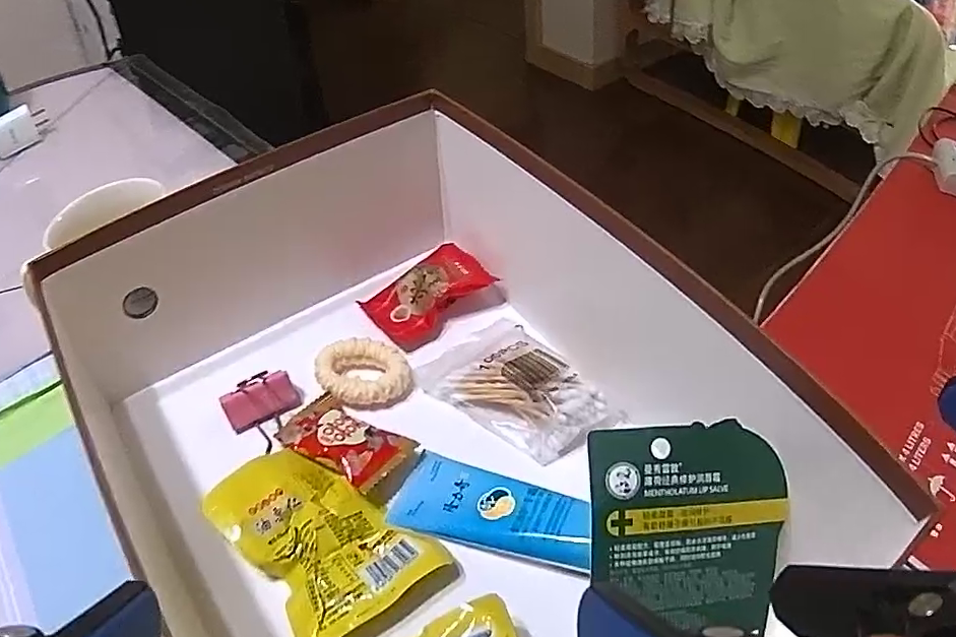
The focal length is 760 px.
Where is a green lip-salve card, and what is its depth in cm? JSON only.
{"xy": [689, 520], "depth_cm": 28.0}
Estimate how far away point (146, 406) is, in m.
0.43
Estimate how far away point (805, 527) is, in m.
0.28
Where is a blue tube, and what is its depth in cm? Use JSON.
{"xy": [486, 515], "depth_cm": 35.0}
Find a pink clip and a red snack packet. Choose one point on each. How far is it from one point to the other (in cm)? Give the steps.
Pink clip: at (262, 398), depth ≈ 41.0 cm
Red snack packet: at (430, 292), depth ≈ 43.4 cm
Offset in the image plane ≈ 11.2 cm
Depth offset = 43.4 - 41.0 = 2.4 cm
Straight-line distance = sqrt(offset in the image plane^2 + depth offset^2) = sqrt(11.2^2 + 2.4^2) = 11.5 cm
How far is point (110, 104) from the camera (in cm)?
71.7
